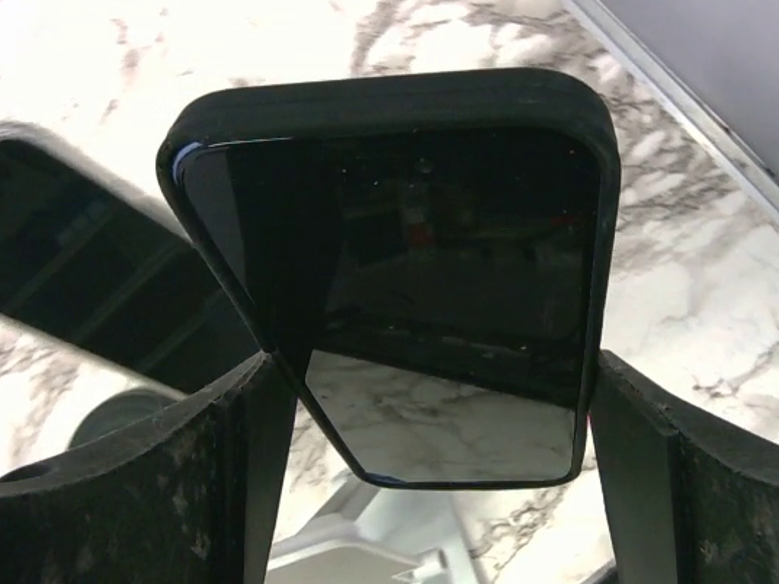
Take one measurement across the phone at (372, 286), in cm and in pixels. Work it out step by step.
Real size: about 7.5 cm
Edge pixels: (228, 296), (608, 272)
Size in pixels = sqrt((608 - 228)^2 + (296 - 272)^2) = 381 px
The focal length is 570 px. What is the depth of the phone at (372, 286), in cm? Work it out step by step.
Distance from the camera = focal length * real size / size in pixels = 570 * 7.5 / 381 = 11.2 cm
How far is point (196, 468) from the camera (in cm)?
9.0
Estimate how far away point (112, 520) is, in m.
0.069
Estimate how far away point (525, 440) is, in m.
0.158
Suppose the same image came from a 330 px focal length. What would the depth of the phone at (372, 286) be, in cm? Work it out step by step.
Distance from the camera = focal length * real size / size in pixels = 330 * 7.5 / 381 = 6.5 cm
